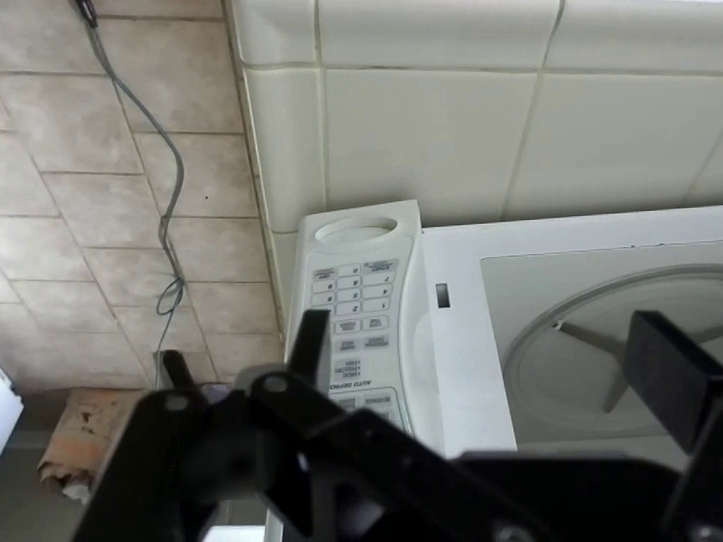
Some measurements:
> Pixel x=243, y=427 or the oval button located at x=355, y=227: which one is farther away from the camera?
The oval button located at x=355, y=227.
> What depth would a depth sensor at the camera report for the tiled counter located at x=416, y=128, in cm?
41.5 centimeters.
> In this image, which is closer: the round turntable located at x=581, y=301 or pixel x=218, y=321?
The round turntable located at x=581, y=301.
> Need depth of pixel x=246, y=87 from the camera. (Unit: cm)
39.1 centimeters.
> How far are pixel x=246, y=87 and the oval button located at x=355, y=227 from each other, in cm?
13.0 centimeters.
